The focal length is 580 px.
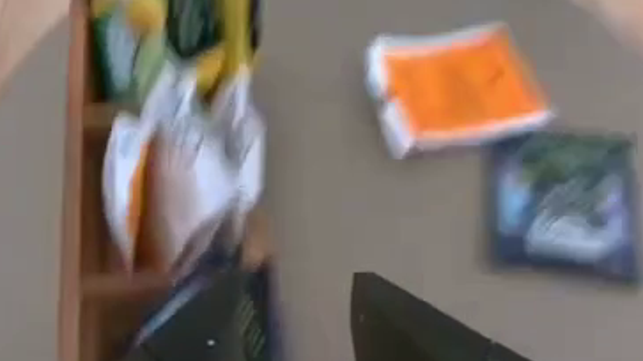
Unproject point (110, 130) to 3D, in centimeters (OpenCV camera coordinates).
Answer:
(-8.8, -2.1, 23.1)

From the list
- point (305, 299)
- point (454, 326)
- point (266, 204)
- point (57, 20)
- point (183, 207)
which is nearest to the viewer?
point (454, 326)

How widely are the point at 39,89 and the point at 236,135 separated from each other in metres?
0.157

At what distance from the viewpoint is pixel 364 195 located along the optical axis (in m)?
0.277

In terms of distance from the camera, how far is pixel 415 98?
0.296 m

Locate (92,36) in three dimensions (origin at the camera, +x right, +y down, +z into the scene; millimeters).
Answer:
(-107, -67, 258)

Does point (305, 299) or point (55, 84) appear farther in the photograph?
point (55, 84)

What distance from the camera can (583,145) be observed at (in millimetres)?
291

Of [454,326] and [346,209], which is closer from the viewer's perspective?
[454,326]

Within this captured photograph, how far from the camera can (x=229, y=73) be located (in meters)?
0.228

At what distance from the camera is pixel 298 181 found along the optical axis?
0.279 m

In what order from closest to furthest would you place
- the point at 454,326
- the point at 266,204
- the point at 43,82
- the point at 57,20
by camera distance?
the point at 454,326 < the point at 266,204 < the point at 43,82 < the point at 57,20

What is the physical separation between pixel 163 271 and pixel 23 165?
0.132m

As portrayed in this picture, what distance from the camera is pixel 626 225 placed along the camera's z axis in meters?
0.272

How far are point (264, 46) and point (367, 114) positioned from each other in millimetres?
70

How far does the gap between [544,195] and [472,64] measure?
7.9 centimetres

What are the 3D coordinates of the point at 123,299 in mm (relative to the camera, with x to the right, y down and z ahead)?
(-72, 43, 199)

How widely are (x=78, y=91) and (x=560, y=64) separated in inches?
9.51

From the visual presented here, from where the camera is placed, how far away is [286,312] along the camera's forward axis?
249mm

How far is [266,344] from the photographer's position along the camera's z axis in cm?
17.3

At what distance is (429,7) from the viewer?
13.09 inches

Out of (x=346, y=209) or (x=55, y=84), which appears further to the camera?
(x=55, y=84)

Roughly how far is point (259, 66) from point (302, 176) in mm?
71
